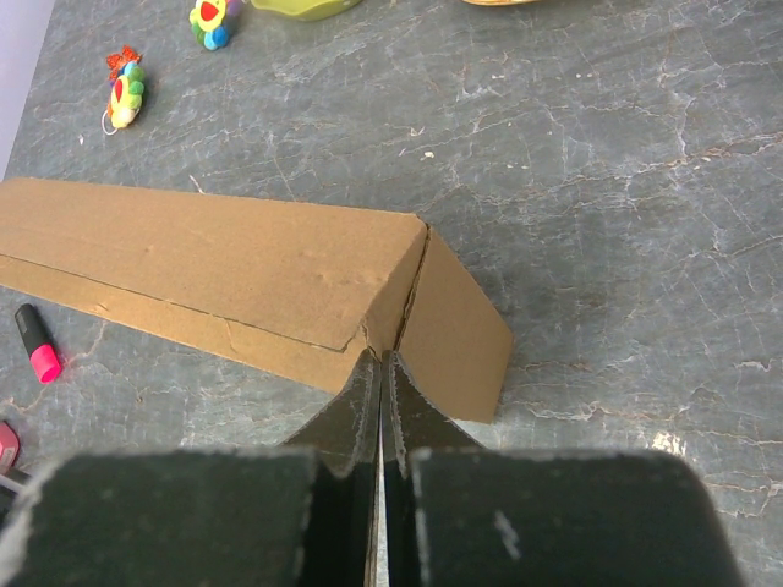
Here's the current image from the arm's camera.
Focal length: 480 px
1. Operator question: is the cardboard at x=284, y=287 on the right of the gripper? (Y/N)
N.
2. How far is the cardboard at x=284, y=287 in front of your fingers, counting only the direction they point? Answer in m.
0.020 m.
